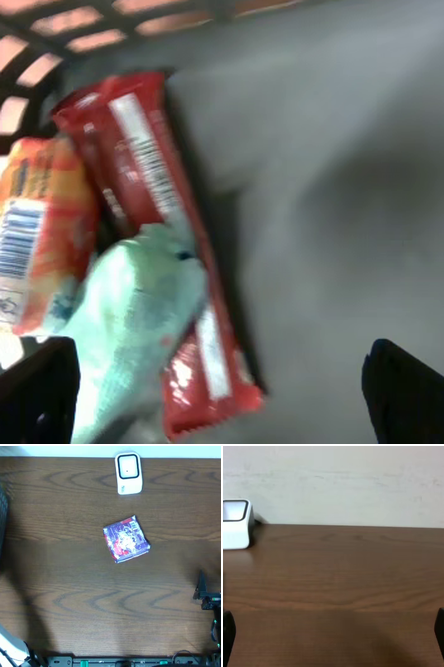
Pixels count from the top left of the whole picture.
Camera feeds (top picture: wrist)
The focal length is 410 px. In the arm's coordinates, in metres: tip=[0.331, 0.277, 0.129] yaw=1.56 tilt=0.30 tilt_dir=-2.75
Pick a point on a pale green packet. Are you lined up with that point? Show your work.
Pale green packet: pixel (132, 319)
Where the gripper would land: (240, 257)
Gap right in the picture ≈ -0.036 m
Gap up in the picture ≈ -0.012 m
Picture right, in the arm's axes = (cos(yaw), sin(yaw)) = (cos(1.56), sin(1.56)) = (0.011, 1.000)
Picture up, in the arm's axes = (-sin(yaw), cos(yaw)) = (-1.000, 0.011)
Move = gap right × picture right + gap up × picture up = -0.036 × (0.011, 1.000) + (-0.012) × (-1.000, 0.011) = (0.012, -0.036) m
Target = tip + move = (0.331, 0.277) + (0.012, -0.036) = (0.343, 0.241) m
Distance to move = √(0.012² + (-0.036)²) = 0.038 m
Lined up (within 0.02 m)? 0.038 ≥ 0.02, so no
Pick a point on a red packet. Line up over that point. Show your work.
Red packet: pixel (152, 216)
Where the gripper would land: (240, 257)
Gap right in the picture ≈ -0.038 m
Gap up in the picture ≈ 0.019 m
Picture right, in the arm's axes = (cos(yaw), sin(yaw)) = (cos(1.56), sin(1.56)) = (0.011, 1.000)
Picture up, in the arm's axes = (-sin(yaw), cos(yaw)) = (-1.000, 0.011)
Move = gap right × picture right + gap up × picture up = -0.038 × (0.011, 1.000) + 0.019 × (-1.000, 0.011) = (-0.019, -0.038) m
Target = tip + move = (0.331, 0.277) + (-0.019, -0.038) = (0.312, 0.239) m
Distance to move = √((-0.019)² + (-0.038)²) = 0.042 m
Lined up already (within 0.02 m)? 0.042 ≥ 0.02, so no
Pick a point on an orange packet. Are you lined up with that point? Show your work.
Orange packet: pixel (27, 235)
Where the gripper would land: (240, 257)
Gap right in the picture ≈ -0.077 m
Gap up in the picture ≈ 0.015 m
Picture right, in the arm's axes = (cos(yaw), sin(yaw)) = (cos(1.56), sin(1.56)) = (0.011, 1.000)
Picture up, in the arm's axes = (-sin(yaw), cos(yaw)) = (-1.000, 0.011)
Move = gap right × picture right + gap up × picture up = -0.077 × (0.011, 1.000) + 0.015 × (-1.000, 0.011) = (-0.016, -0.077) m
Target = tip + move = (0.331, 0.277) + (-0.016, -0.077) = (0.315, 0.200) m
Distance to move = √((-0.016)² + (-0.077)²) = 0.079 m
Lined up (within 0.02 m)? 0.079 ≥ 0.02, so no
